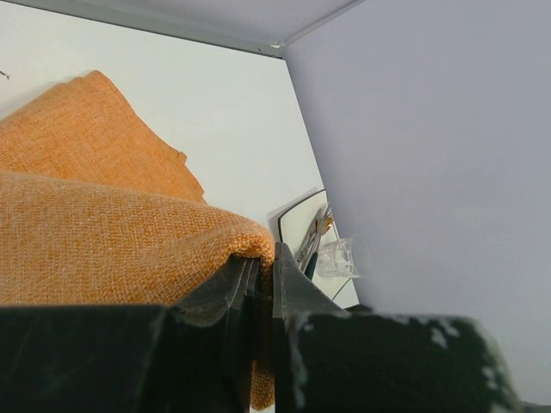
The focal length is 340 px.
What's the depth to the point at [133, 74] in mm?

422 mm

What's the depth to the point at [316, 299] in mm?

82 mm

What's the depth to the point at [71, 138] in mm?

320 mm

What's the depth to the point at [196, 150] in mm?

486 mm

What's the depth to the point at [461, 57] in mm?

620 mm

What's the depth to the point at [140, 243] in mm?

135 mm

